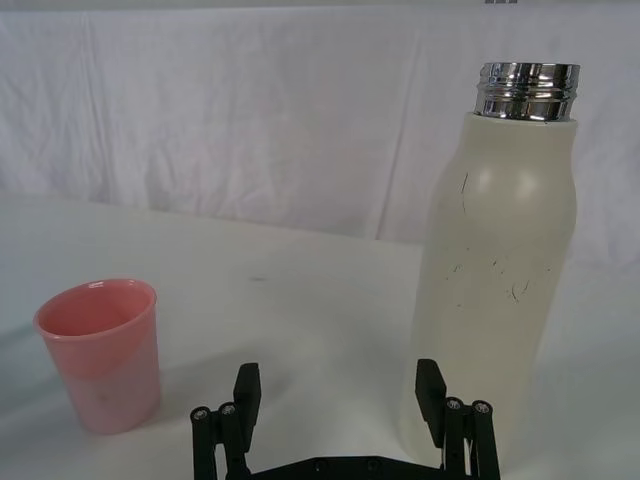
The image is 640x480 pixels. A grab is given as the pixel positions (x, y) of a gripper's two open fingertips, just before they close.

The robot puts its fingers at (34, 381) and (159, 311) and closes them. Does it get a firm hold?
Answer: Yes

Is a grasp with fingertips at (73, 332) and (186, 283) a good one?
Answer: No

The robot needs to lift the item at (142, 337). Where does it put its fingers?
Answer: [[23, 368], [177, 323]]

